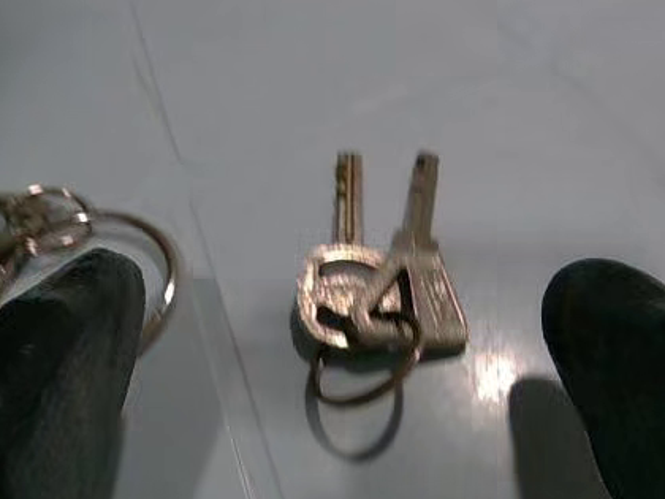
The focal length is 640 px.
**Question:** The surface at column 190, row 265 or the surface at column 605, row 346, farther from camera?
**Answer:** The surface at column 190, row 265

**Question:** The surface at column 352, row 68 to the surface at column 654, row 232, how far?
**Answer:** 8.6 cm

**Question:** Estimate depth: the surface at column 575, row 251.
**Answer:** 12.7 cm

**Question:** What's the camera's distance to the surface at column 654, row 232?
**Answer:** 13.0 cm

